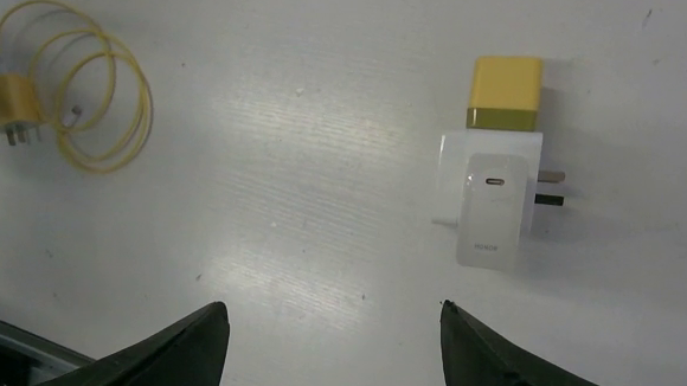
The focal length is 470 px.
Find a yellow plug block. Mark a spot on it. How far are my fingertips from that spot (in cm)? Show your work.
Where the fingertips would meet: pixel (331, 315), depth ≈ 14.9 cm
Yellow plug block: pixel (506, 92), depth ≈ 27.7 cm
Ahead = object depth - fingertip depth = 27.7 - 14.9 = 12.8 cm
Right of the fingertips ≈ 10.0 cm
Down from the fingertips ≈ -11.7 cm
Distance = √(ahead² + right² + down²) = √(12.8² + 10.0² + (-11.7)²) = 20.0 cm
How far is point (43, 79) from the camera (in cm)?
43.0
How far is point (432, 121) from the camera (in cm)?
33.9
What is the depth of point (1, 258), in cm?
46.1
